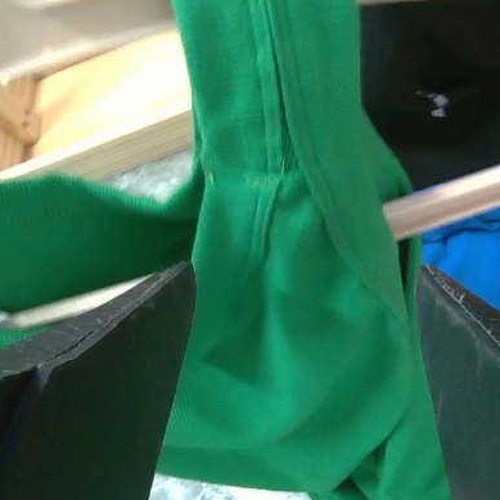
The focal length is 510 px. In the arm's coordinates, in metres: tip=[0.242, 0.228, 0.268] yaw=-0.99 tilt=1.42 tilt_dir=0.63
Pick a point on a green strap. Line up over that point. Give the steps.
Green strap: pixel (284, 228)
Where the gripper would land: (342, 320)
Error right in the picture ≈ -0.006 m
Error up in the picture ≈ 0.017 m
Picture right, in the arm's axes = (cos(yaw), sin(yaw)) = (cos(-0.99), sin(-0.99)) = (0.549, -0.836)
Picture up, in the arm's axes = (-sin(yaw), cos(yaw)) = (0.836, 0.549)
Move = error right * picture right + error up * picture up = -0.006 * (0.549, -0.836) + 0.017 * (0.836, 0.549) = (0.011, 0.014) m
Target = tip + move = (0.242, 0.228) + (0.011, 0.014) = (0.253, 0.242) m
Length of the move = sqrt(0.011^2 + 0.014^2) = 0.018 m
Lined up already (within 0.02 m)? 0.018 < 0.02, so yes
